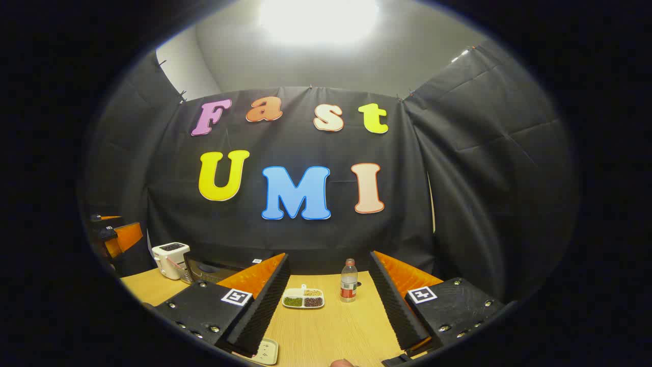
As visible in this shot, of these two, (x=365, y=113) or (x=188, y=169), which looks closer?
(x=188, y=169)

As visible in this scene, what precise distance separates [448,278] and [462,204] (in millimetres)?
476

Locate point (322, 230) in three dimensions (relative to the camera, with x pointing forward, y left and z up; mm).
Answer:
(794, 23, -242)

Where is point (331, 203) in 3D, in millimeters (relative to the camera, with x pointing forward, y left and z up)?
(829, -21, -93)

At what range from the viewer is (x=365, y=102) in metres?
1.057

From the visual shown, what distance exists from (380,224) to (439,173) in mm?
479

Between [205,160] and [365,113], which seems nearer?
[205,160]

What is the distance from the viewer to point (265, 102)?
3.120 feet

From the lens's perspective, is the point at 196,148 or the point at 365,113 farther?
the point at 365,113

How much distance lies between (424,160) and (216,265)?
4.061ft

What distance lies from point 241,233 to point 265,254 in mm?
174

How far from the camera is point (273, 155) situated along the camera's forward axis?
843 mm

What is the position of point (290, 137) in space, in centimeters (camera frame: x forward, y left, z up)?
(88.4, 21.3, 32.3)

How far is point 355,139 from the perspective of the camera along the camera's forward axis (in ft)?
3.092

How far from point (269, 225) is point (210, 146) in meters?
0.668

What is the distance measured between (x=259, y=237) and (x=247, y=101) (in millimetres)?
1041

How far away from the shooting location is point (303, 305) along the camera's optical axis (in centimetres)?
42.7

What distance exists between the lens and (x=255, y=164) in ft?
2.691

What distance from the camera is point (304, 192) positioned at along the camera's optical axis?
80.8 cm

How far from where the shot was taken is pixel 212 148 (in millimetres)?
794

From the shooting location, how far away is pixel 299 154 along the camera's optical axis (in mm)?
863
